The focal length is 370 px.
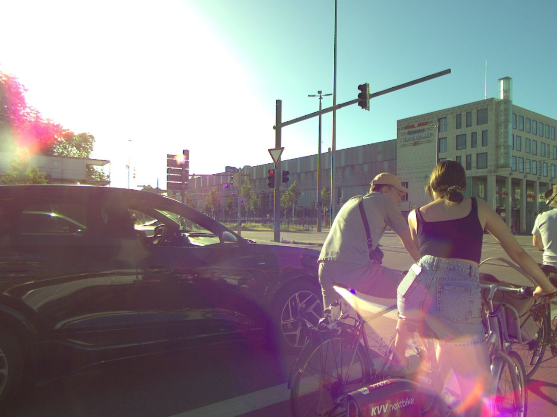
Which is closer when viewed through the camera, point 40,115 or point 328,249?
point 328,249

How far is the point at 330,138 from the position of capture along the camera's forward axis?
65.8ft

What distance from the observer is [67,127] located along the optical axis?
216ft

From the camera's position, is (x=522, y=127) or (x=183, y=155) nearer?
(x=183, y=155)

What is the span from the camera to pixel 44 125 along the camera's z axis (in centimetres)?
5083

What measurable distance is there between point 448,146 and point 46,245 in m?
72.7

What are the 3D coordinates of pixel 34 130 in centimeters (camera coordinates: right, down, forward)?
(-3427, -1045, 5066)

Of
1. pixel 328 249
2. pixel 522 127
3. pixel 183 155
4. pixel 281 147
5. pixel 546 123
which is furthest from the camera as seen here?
pixel 546 123

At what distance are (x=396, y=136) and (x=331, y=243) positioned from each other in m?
77.6

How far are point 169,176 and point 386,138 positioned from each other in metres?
56.2

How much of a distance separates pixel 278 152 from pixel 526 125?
70.3 m

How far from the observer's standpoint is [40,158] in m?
42.1

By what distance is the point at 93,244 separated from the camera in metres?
2.88

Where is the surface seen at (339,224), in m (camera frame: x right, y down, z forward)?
(0.42, 0.11, 2.58)

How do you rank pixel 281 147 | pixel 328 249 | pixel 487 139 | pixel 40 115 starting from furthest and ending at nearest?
pixel 487 139 → pixel 40 115 → pixel 281 147 → pixel 328 249

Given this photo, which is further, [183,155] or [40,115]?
[40,115]

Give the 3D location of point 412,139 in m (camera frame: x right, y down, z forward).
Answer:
(25.40, -12.58, 72.47)

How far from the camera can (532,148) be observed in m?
70.9

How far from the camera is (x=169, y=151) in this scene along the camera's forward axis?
32.3 meters

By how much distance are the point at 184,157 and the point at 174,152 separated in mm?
964

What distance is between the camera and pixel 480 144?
207ft

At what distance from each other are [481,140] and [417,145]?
10952mm

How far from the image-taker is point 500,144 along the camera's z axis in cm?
6149
